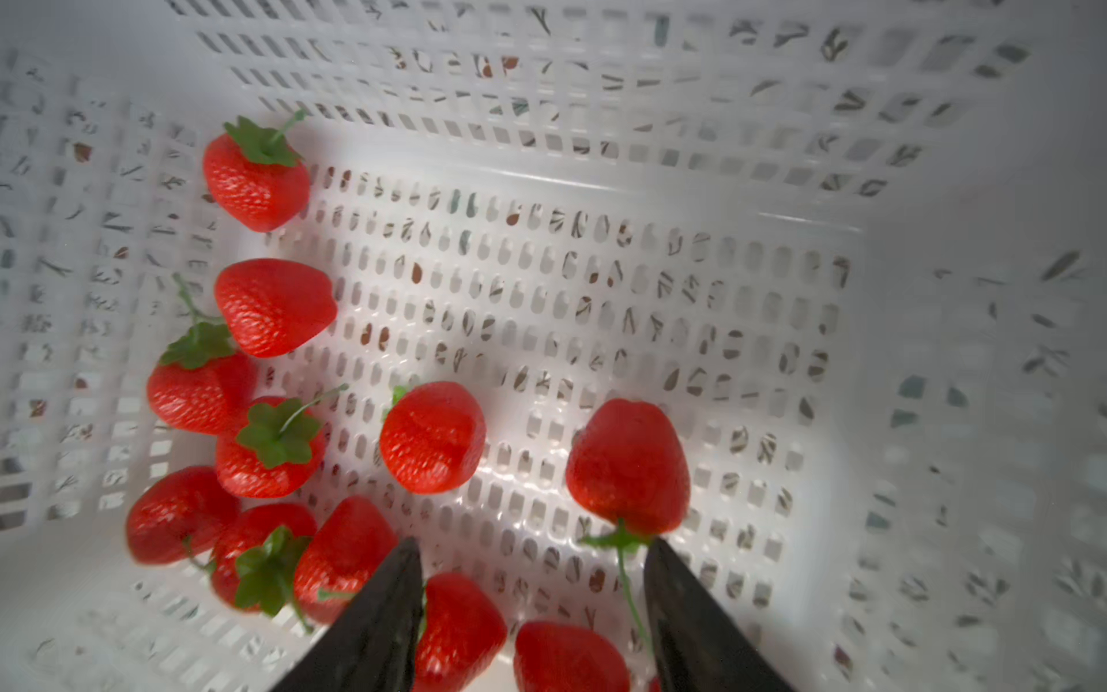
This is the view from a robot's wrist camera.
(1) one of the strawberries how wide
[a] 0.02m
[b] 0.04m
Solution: [b] 0.04m
